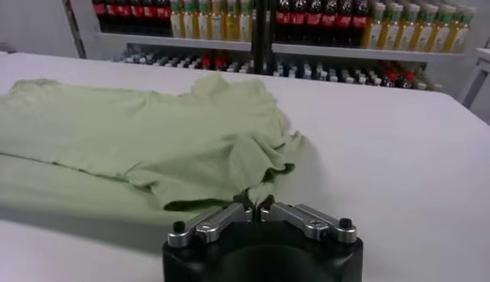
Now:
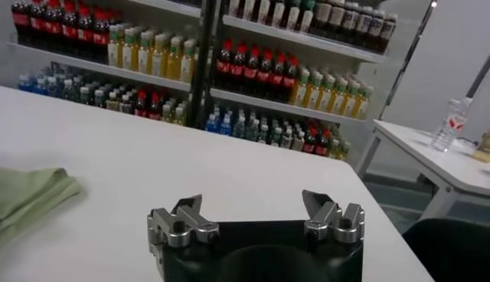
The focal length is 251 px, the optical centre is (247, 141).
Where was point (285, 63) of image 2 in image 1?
[354, 1]
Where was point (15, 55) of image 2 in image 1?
[101, 43]
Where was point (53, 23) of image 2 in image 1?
[123, 6]
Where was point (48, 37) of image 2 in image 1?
[122, 20]
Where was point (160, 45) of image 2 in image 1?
[217, 7]
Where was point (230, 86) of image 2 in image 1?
[292, 38]
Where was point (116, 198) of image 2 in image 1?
[196, 135]
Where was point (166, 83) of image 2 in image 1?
[227, 45]
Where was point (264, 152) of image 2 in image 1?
[339, 89]
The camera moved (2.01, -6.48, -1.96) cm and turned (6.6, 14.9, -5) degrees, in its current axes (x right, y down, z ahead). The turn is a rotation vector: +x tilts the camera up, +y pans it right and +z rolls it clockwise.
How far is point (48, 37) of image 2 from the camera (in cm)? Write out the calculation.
In image 1: (122, 20)
Lens distortion: small
With the camera's turn undone = (122, 20) rotated by (-6.6, -14.9, 5) degrees = (49, 22)
Disparity in y = 22 − 37 = -15 px
Pixels from centre = 22 − 141 = -119 px
Depth = (focal length × move down − pixels from centre × move ahead) ÷ disparity = (251 × (-6.48) − (-119) × (-1.96)) ÷ (-15) = (-1626.48 − 233.24) ÷ (-15) = -1859.72 ÷ (-15) = 124.0 cm
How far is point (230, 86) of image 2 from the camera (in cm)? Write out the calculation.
In image 1: (292, 38)
Lens distortion: small
With the camera's turn undone = (292, 38) rotated by (-6.6, -14.9, 5) degrees = (233, 73)
Disparity in y = 73 − 86 = -13 px
Pixels from centre = 73 − 141 = -68 px
Depth = (focal length × move down − pixels from centre × move ahead) ÷ disparity = (251 × (-6.48) − (-68) × (-1.96)) ÷ (-13) = (-1626.48 − 133.28) ÷ (-13) = -1759.76 ÷ (-13) = 135.4 cm
